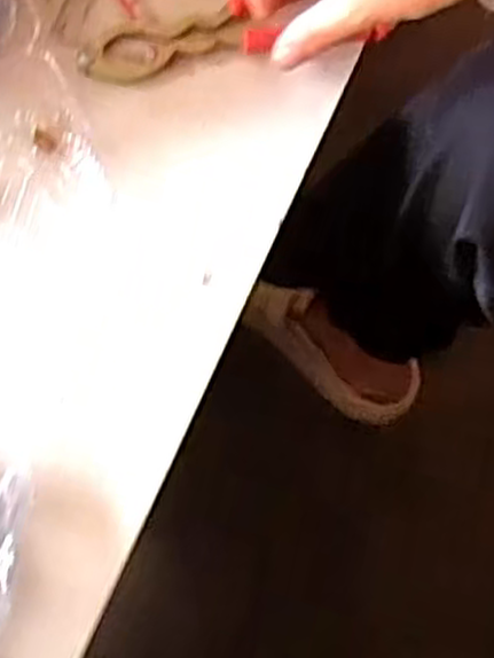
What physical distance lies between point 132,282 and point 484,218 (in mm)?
174

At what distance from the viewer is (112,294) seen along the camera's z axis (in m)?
0.430

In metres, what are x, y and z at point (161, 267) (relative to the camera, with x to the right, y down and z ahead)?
(-0.043, -0.031, 0.435)

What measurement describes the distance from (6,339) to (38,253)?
0.151 feet

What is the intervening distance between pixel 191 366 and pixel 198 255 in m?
0.057

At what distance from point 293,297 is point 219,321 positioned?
34.5 centimetres

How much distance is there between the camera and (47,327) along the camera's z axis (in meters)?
0.426

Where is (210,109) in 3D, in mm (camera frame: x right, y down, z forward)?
(-20, -121, 477)

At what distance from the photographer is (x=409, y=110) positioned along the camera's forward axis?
0.486 meters

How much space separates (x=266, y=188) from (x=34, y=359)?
0.148 metres

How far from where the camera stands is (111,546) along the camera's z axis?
15.37 inches

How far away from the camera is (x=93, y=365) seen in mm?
423

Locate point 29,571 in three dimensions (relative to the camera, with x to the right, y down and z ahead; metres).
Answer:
(-0.095, 0.104, 0.388)

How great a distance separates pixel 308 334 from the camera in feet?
2.618

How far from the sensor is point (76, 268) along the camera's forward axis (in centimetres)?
43.3

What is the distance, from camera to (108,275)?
0.432m

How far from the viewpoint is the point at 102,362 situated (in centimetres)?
42.3

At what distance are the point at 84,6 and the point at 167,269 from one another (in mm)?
174
